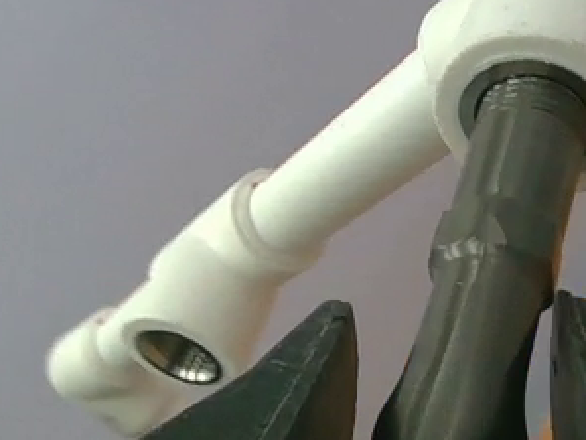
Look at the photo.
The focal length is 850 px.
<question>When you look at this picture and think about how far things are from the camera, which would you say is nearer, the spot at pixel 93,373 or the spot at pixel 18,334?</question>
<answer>the spot at pixel 93,373</answer>
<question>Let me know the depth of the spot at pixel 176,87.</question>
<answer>72.4 centimeters</answer>
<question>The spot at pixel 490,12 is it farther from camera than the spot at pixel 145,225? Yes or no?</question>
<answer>no</answer>
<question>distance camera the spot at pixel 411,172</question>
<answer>21.2 centimeters</answer>
